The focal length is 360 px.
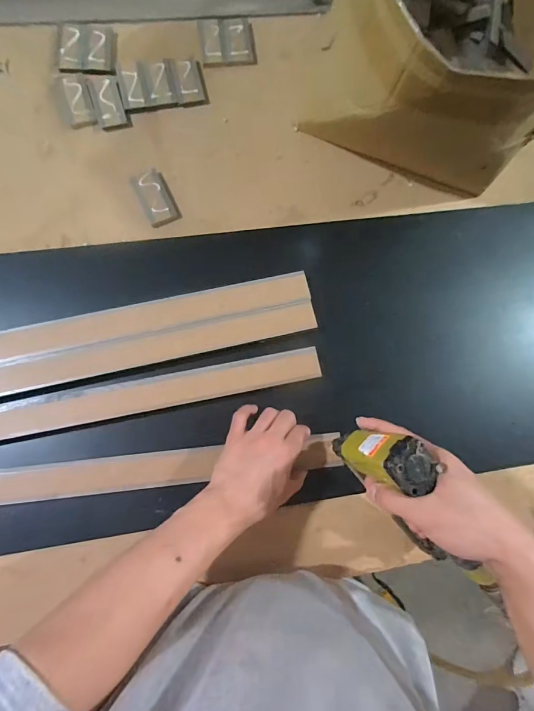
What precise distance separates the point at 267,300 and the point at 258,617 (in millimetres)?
350

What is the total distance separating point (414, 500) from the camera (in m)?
0.31

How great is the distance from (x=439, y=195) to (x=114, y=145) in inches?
19.20

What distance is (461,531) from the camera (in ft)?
0.96

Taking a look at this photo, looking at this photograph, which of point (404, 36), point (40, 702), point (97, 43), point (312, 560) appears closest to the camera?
point (40, 702)

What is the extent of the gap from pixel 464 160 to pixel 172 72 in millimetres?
439

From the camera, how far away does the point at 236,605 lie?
0.34 meters

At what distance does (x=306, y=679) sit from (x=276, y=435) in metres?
0.20

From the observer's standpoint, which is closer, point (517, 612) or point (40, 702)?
point (40, 702)

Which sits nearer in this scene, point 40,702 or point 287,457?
point 40,702

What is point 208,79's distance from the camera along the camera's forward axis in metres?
0.55

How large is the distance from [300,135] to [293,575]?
1.944ft

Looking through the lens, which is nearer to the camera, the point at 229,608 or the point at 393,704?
the point at 393,704

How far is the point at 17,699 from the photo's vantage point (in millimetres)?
223

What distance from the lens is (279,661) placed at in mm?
272

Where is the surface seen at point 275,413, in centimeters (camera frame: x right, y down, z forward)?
(1.0, 6.8, 42.7)

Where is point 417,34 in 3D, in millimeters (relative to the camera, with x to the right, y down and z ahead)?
(131, -280, 316)

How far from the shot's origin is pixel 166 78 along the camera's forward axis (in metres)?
0.54

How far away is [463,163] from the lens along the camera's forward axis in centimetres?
47.0

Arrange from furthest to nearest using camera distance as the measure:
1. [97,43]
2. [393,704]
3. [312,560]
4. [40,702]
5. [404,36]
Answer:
1. [97,43]
2. [312,560]
3. [404,36]
4. [393,704]
5. [40,702]

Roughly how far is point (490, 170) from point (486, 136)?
8.4 cm

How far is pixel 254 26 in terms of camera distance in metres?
0.57

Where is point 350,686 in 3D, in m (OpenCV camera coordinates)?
(0.064, 0.251, 0.275)
